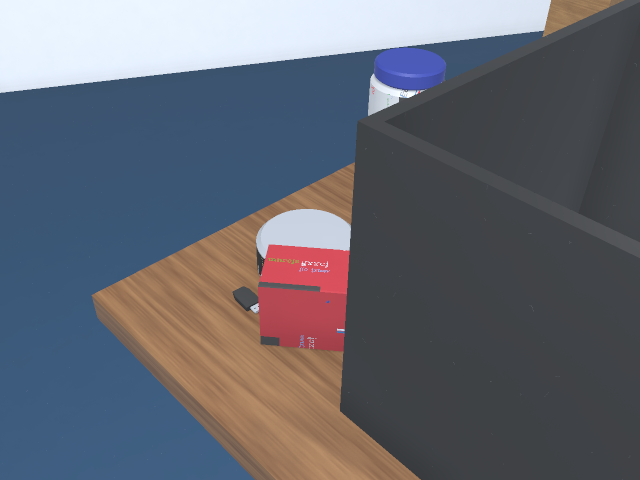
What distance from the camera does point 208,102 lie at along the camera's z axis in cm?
270.5

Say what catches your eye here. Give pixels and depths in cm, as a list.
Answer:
- box (303,297): 46.0 cm

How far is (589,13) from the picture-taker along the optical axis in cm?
280.4

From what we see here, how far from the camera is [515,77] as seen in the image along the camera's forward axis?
38.5 centimetres

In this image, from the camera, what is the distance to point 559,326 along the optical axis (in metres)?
0.275

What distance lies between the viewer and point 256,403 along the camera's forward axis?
452 mm

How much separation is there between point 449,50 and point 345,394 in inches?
118.76

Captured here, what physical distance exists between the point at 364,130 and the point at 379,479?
0.223 m

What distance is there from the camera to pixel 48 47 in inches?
106.05

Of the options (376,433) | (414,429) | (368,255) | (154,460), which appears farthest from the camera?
(154,460)

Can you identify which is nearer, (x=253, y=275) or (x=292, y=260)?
(x=292, y=260)

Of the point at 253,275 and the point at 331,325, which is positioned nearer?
the point at 331,325

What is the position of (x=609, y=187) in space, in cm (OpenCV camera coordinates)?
(24.4, -4.4, 55.3)

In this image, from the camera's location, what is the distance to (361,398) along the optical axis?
0.420m

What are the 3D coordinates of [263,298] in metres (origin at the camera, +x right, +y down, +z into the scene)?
(-0.040, 0.041, 0.465)

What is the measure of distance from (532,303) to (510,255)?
2.3 centimetres

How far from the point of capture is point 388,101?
22.72 inches

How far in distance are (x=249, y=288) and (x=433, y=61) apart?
10.14 inches
